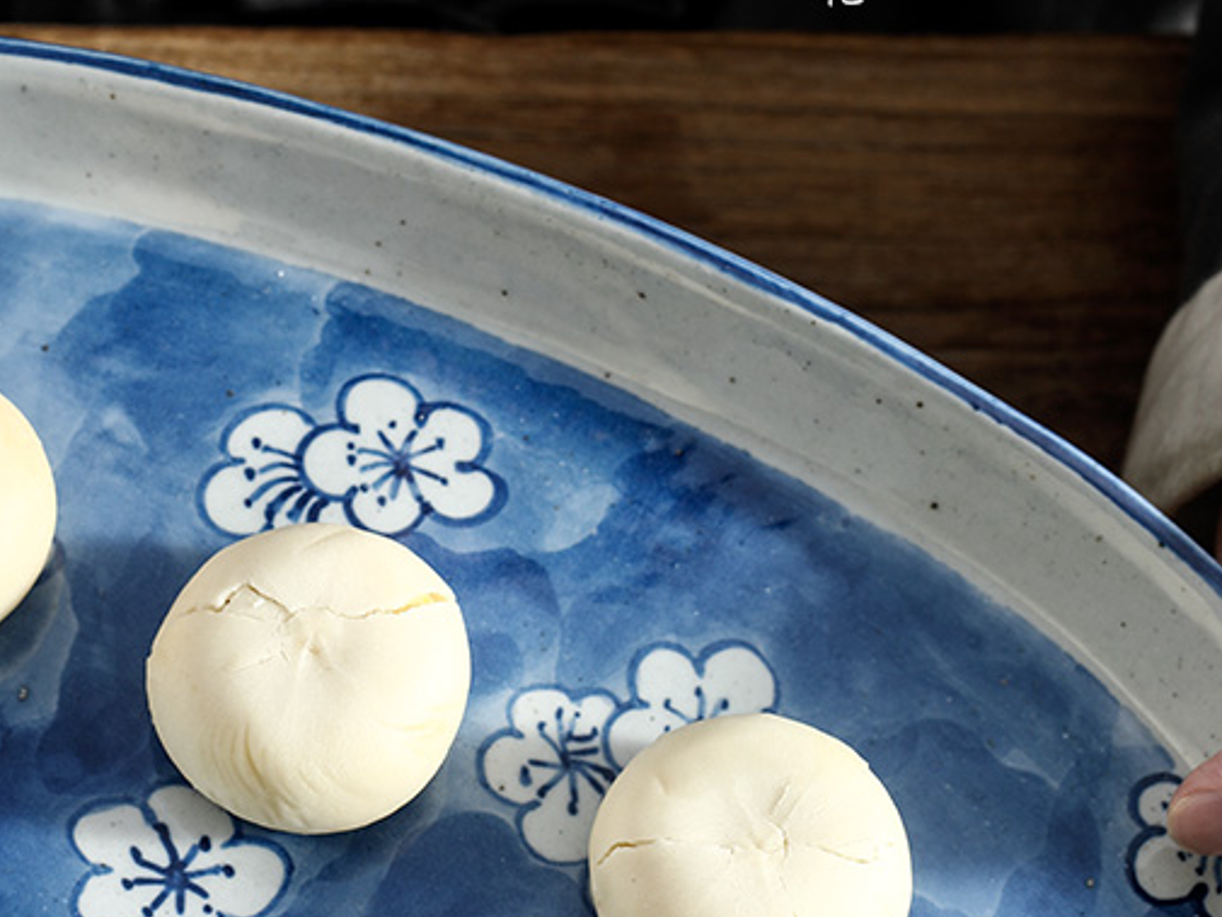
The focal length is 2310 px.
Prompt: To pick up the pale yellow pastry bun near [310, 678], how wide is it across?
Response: I'd put it at 5.5 centimetres.

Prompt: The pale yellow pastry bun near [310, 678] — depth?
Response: I'd estimate 38.9 centimetres.

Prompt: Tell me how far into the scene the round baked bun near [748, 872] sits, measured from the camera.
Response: 37.4 centimetres from the camera.

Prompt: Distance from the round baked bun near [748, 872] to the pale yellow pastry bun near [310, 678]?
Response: Looks like 7.8 centimetres.

